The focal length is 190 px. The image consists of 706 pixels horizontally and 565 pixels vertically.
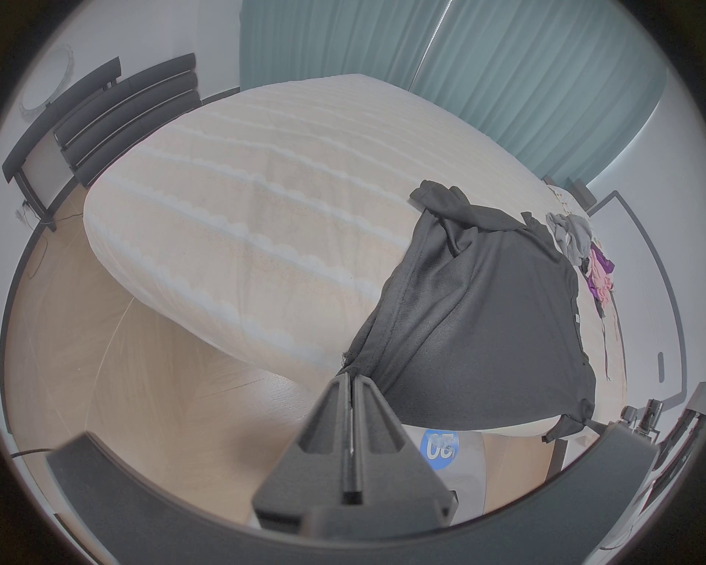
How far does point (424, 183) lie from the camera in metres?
0.28

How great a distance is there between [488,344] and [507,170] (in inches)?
32.42

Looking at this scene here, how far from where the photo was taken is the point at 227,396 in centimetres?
43.1

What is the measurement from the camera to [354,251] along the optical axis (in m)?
0.20

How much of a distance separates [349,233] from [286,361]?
0.15m

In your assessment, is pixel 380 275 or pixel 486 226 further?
pixel 486 226

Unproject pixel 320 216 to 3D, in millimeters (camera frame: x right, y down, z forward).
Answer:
(-37, -76, 212)

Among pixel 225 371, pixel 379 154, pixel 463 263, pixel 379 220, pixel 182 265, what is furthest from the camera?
pixel 225 371

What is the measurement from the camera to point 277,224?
0.632ft

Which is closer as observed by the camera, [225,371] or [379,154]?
[379,154]

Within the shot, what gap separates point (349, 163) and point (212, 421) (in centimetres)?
70.8

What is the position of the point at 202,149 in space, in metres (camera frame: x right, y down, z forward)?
(-0.238, -0.210, 0.214)

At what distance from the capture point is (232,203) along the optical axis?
0.19 m

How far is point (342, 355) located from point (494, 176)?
671 mm

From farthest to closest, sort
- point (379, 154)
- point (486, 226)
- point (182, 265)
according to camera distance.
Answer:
point (379, 154)
point (486, 226)
point (182, 265)

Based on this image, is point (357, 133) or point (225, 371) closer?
point (357, 133)

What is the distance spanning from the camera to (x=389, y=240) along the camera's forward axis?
0.22 meters

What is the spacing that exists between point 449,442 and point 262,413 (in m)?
0.48

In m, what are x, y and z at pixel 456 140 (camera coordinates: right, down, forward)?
(0.357, -0.486, 0.512)

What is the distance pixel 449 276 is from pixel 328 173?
0.690ft

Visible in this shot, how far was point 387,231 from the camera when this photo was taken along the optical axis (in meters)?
0.23

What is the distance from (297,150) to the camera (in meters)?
0.26

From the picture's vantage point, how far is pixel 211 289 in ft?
0.50
